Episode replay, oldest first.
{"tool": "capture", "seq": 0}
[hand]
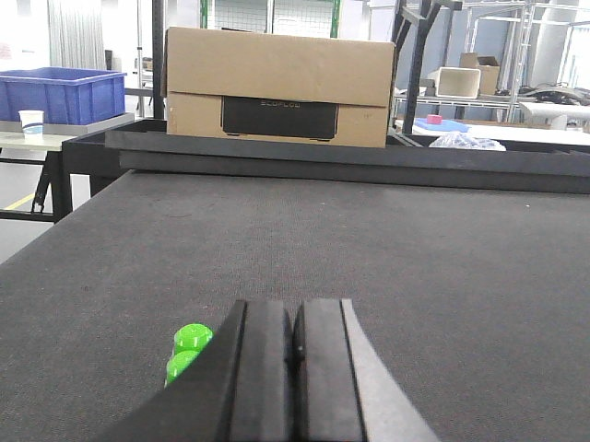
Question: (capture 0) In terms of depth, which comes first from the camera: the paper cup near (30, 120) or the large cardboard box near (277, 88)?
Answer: That would be the large cardboard box.

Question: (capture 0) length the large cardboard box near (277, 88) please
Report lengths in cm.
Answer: Looks like 45 cm.

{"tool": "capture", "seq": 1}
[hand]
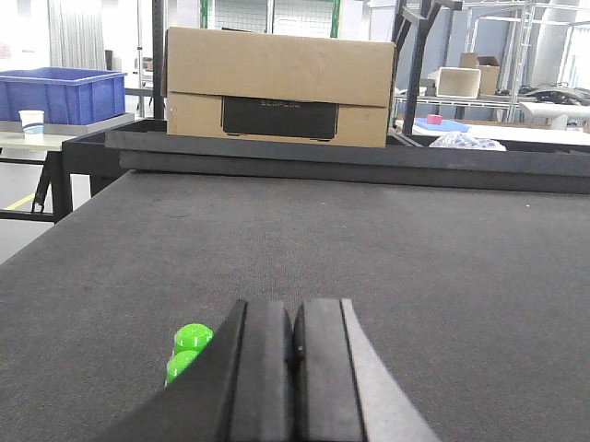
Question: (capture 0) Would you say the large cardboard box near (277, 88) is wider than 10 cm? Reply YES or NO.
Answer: YES

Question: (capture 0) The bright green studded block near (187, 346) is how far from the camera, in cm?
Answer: 32 cm or so.

